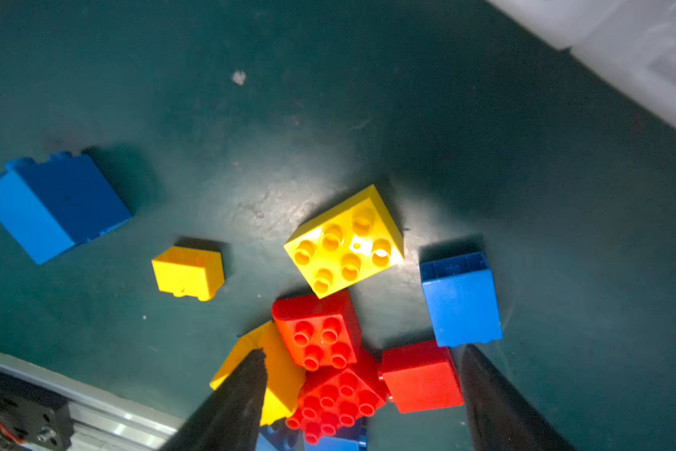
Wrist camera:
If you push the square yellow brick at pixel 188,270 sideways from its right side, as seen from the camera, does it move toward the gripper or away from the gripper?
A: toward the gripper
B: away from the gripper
B
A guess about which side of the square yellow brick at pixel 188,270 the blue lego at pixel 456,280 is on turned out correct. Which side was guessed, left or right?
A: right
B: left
A
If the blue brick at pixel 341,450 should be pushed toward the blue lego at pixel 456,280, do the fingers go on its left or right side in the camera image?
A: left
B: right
A
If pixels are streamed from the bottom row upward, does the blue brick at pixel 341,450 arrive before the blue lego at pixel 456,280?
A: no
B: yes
B
